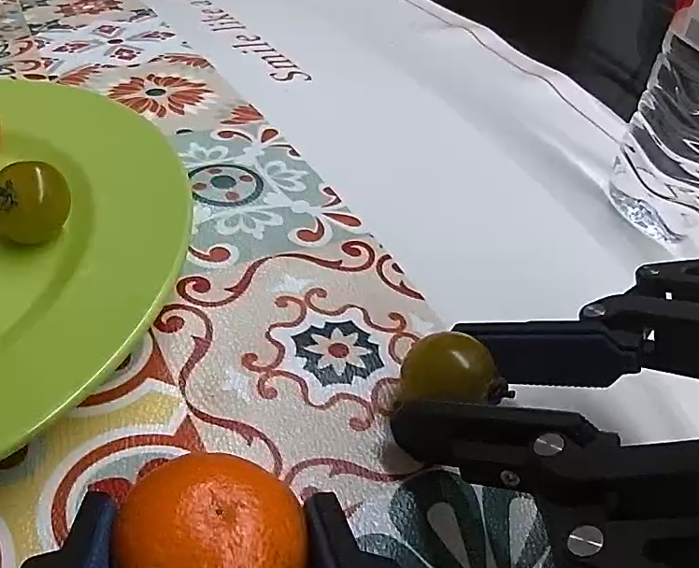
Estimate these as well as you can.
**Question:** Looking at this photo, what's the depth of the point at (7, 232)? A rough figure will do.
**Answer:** Roughly 16 cm.

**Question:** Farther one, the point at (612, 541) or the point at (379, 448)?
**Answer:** The point at (379, 448).

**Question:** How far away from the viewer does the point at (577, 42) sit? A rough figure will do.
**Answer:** Roughly 129 cm.

